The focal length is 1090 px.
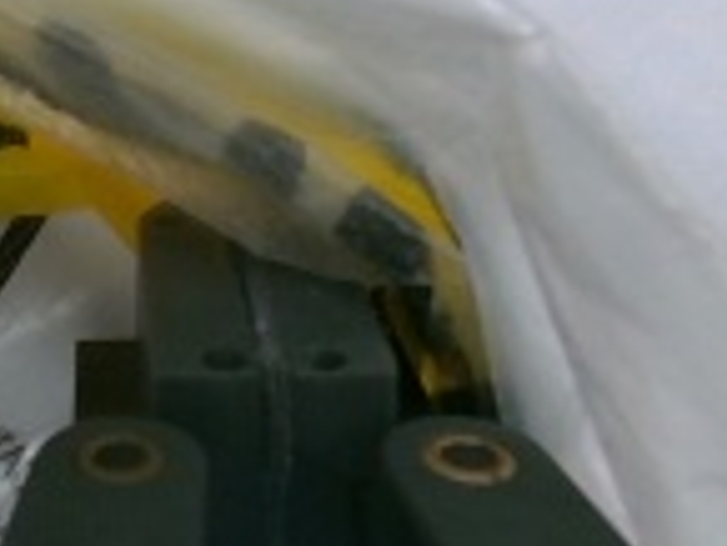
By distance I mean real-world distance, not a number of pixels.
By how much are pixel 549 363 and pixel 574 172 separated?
18mm

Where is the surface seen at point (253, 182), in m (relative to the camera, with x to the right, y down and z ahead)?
(-0.010, -0.008, 0.092)

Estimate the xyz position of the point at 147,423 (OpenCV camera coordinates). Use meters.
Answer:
(-0.015, 0.010, 0.073)

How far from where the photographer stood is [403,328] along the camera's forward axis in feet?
0.302

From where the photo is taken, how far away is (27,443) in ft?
0.290

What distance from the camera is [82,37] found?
0.092m

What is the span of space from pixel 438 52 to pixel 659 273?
28 millimetres

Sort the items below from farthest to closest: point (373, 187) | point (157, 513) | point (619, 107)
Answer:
1. point (619, 107)
2. point (373, 187)
3. point (157, 513)

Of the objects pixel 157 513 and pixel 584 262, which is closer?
pixel 157 513

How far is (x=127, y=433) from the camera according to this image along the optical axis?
0.072 m

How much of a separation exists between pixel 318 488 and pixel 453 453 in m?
0.010

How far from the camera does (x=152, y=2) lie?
3.99 inches

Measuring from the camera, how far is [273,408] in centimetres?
7.8

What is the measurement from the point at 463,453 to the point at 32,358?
0.037 m

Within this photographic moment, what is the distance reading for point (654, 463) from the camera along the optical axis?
0.104m

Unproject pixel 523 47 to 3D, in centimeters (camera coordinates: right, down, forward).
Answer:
(1.5, -2.1, 10.7)

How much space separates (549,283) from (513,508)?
0.038 meters

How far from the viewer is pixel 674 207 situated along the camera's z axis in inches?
4.17

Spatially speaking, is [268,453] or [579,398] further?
[579,398]

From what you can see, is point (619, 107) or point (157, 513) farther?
point (619, 107)

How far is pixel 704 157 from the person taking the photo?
12.3cm

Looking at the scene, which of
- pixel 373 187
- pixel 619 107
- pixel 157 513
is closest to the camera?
pixel 157 513
